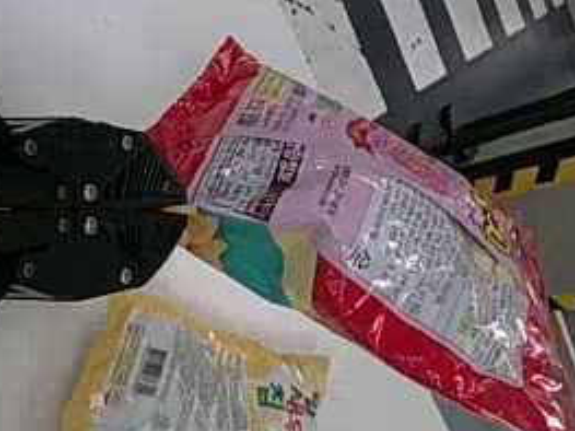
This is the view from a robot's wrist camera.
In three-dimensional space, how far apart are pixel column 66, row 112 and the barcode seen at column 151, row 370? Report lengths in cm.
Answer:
19.1
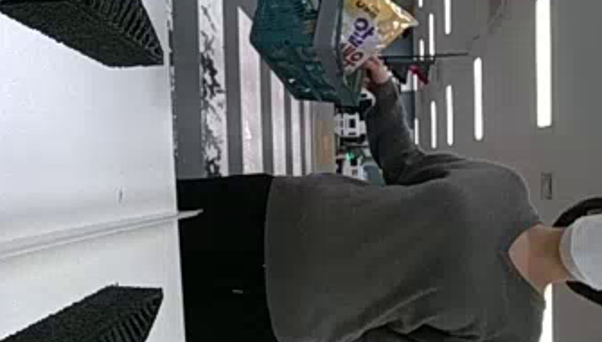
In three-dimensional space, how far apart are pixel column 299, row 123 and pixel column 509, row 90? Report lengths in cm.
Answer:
269.1
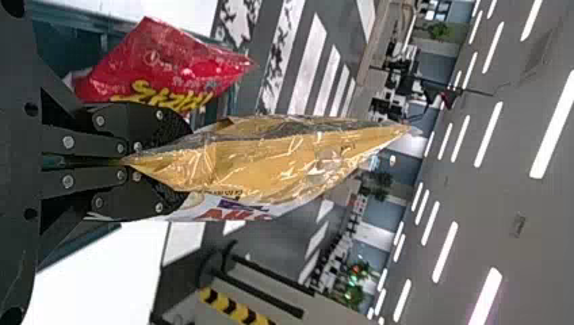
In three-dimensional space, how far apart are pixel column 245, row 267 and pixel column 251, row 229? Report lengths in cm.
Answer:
39.5
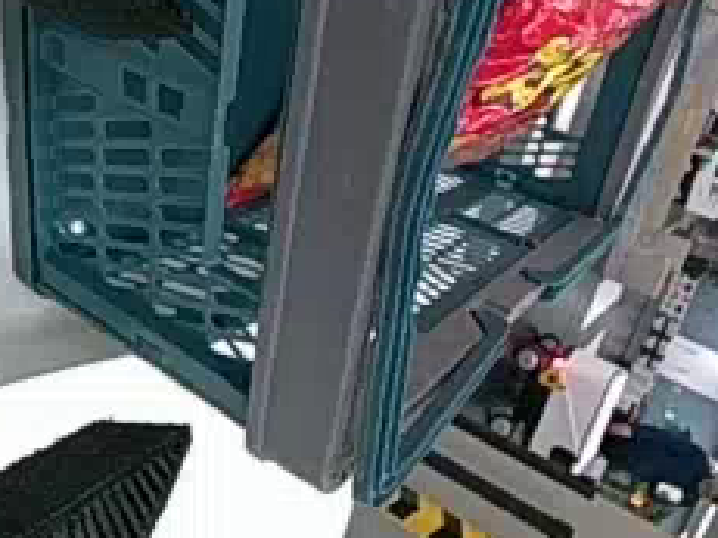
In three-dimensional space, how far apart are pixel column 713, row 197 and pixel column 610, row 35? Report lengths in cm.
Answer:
903.3
